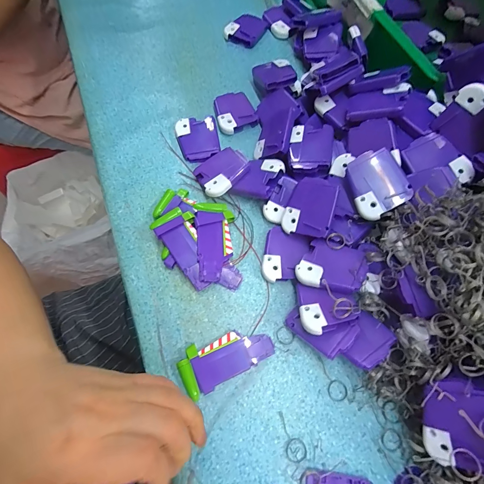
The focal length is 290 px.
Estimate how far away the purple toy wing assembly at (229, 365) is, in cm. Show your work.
Edges: (184, 388), (270, 337)
Physical size ≈ 9.6 cm
Size in the image = √((270 - 184)² + (388 - 337)²) = 100 px
Depth = focal length · physical size / size in the image = 290 · 9.6 / 100 = 27.8 cm
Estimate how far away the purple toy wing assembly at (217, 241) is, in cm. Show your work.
Edges: (214, 204), (221, 285)
Physical size ≈ 8.8 cm
Size in the image = √((221 - 214)² + (285 - 204)²) = 81 px
Depth = focal length · physical size / size in the image = 290 · 8.8 / 81 = 31.5 cm
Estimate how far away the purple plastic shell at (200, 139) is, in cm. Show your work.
Edges: (192, 117), (201, 162)
Physical size ≈ 5.7 cm
Size in the image = √((201 - 192)² + (162 - 117)²) = 46 px
Depth = focal length · physical size / size in the image = 290 · 5.7 / 46 = 35.9 cm
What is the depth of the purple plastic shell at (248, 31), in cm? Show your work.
Edges: (226, 25), (261, 37)
Physical size ≈ 5.7 cm
Size in the image = √((261 - 226)² + (37 - 25)²) = 37 px
Depth = focal length · physical size / size in the image = 290 · 5.7 / 37 = 44.7 cm
